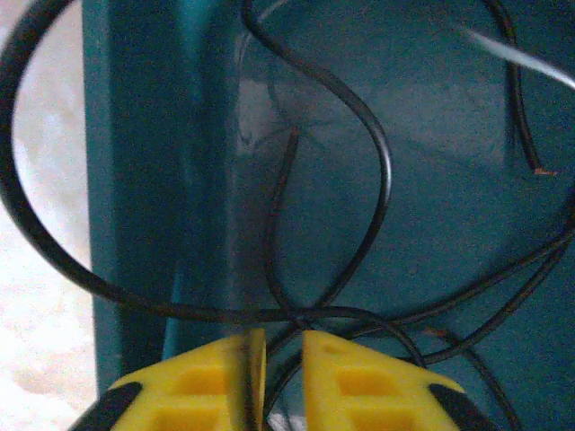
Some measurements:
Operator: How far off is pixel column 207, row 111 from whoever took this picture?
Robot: 11.7 cm.
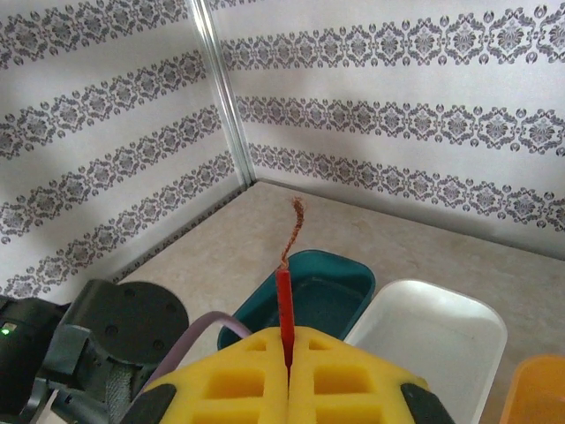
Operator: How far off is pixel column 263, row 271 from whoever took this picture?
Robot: 68.8 cm.
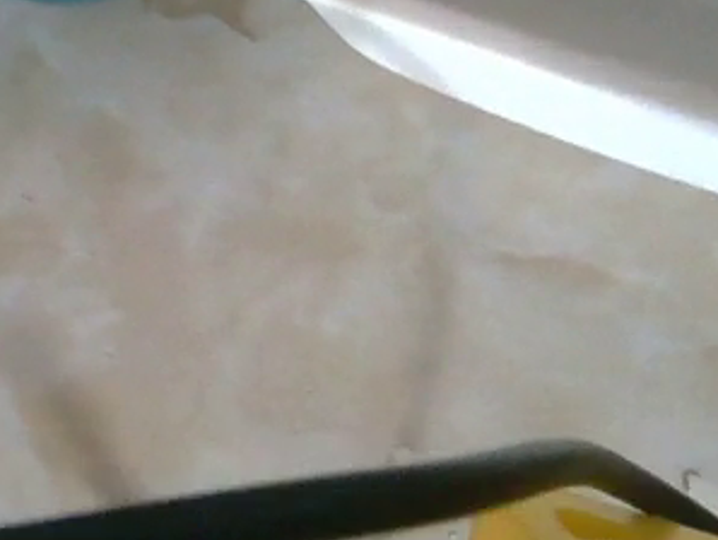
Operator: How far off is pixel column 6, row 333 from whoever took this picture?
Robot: 22.5 cm.
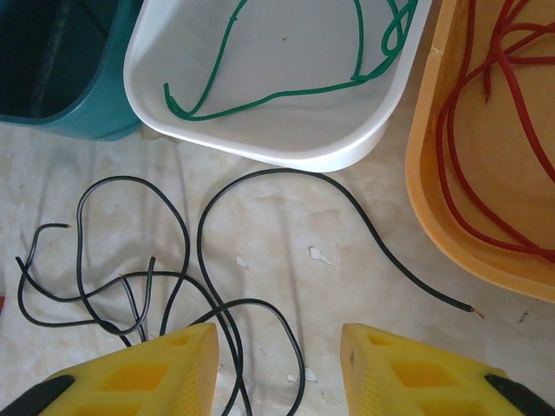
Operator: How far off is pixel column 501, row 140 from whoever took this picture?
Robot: 18.8 cm.
